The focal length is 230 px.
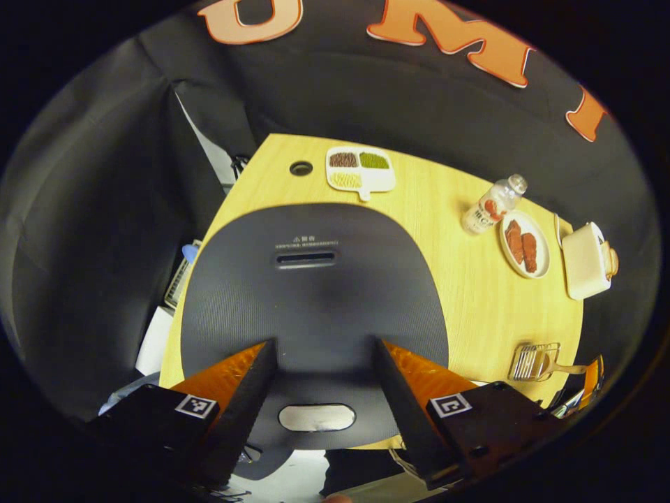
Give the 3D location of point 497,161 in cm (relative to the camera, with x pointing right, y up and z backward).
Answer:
(43.5, 26.6, -42.6)

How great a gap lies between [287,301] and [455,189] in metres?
0.522

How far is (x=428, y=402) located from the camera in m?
0.073

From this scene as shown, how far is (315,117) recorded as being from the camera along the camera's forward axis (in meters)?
0.563

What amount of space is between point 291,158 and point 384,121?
0.919ft

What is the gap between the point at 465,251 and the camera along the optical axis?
0.418 metres

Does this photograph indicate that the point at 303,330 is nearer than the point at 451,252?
Yes

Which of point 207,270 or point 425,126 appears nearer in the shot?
point 207,270

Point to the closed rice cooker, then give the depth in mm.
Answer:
(313, 293), 223 mm

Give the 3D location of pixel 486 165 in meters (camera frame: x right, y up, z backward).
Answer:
(0.417, 0.265, -0.464)

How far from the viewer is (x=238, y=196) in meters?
0.455

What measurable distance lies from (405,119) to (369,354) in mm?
587

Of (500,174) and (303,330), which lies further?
(500,174)

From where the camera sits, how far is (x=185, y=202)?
85.4cm

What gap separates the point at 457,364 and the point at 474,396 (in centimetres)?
32.5

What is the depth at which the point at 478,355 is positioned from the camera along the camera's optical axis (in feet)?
1.006

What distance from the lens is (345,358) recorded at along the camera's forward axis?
0.185 m

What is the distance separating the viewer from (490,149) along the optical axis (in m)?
0.407
